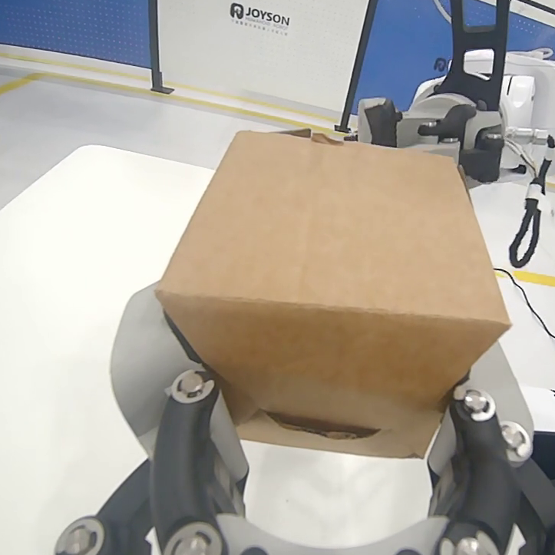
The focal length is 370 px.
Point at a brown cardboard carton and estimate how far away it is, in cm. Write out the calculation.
Position in the image: (329, 275)
Endpoints: (166, 271), (507, 318)
Size in the image = √((507 − 166)² + (318 − 271)²) = 344 px
True size ≈ 7.7 cm
Distance = focal length × true size ÷ size in the image = 370 × 7.7 ÷ 344 = 8.3 cm
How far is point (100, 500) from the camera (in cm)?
24.6
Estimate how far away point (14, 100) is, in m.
2.04
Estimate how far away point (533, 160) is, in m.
0.26
